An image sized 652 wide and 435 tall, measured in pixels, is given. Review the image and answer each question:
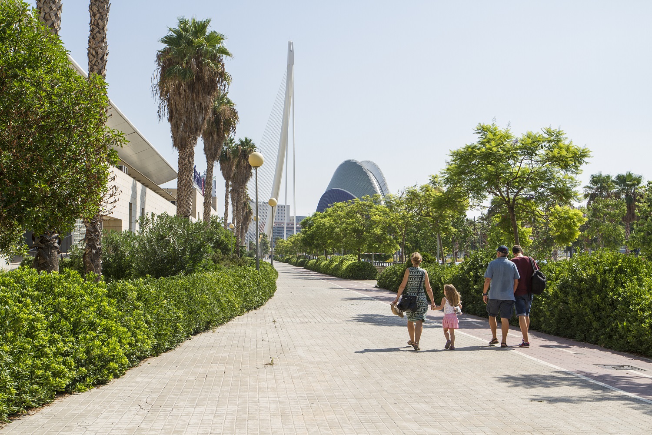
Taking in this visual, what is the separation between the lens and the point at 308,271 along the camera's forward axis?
54750 mm

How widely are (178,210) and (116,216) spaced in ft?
25.5

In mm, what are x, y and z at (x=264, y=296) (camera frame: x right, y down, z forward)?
(-1904, 2438, 15977)

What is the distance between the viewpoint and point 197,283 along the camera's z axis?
10.0m

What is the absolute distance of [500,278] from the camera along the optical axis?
8.46 metres

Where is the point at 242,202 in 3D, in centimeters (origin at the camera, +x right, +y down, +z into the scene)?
(-724, -134, 4519)

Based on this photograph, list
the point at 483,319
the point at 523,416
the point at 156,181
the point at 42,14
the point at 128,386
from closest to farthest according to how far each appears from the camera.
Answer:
1. the point at 523,416
2. the point at 128,386
3. the point at 42,14
4. the point at 483,319
5. the point at 156,181

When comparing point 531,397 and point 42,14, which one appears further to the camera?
point 42,14

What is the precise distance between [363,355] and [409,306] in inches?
44.7

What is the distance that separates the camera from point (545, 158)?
15008 mm

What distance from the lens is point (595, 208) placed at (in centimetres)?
4956

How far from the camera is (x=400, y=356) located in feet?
24.7

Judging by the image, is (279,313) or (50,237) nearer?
(50,237)

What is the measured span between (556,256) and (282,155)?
1252 inches

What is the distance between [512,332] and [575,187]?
6731 mm

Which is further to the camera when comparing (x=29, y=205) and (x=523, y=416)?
(x=29, y=205)

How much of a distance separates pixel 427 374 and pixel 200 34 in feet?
61.2

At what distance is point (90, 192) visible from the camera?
7617 millimetres

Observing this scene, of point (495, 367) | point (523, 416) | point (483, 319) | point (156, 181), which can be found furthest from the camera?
point (156, 181)

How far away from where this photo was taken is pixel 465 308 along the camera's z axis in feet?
46.5

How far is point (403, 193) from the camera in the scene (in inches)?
1136

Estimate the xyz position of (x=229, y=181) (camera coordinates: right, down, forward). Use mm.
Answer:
(-7641, -2867, 41062)

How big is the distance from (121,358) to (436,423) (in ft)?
11.8
